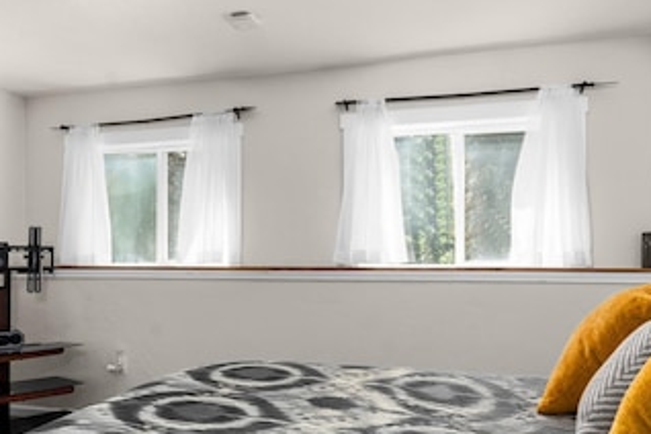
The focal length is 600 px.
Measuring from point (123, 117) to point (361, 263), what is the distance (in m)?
2.10

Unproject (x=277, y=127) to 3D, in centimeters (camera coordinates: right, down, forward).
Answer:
(-34, -60, 415)

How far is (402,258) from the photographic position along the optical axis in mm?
3881

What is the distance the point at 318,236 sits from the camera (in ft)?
13.3

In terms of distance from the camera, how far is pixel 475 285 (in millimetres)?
3624

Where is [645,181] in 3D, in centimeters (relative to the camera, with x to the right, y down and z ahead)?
(183, -19, 363)

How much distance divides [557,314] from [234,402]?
235cm

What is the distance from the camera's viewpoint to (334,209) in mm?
4021

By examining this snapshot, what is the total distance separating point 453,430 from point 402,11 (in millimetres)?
2291

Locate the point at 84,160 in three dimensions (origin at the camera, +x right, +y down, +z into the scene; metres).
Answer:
(-1.81, -0.41, 4.42)

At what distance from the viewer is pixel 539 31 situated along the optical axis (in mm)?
3564

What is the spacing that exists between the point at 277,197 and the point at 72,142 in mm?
1662

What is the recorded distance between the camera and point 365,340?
12.3ft

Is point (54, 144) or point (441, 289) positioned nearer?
point (441, 289)

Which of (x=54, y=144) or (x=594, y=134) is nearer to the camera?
(x=594, y=134)

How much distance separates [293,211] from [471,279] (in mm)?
1248

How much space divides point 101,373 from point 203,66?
228cm

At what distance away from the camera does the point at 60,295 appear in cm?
431

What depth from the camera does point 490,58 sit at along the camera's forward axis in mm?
3851

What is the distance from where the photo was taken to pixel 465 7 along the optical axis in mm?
3197

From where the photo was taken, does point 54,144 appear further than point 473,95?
Yes
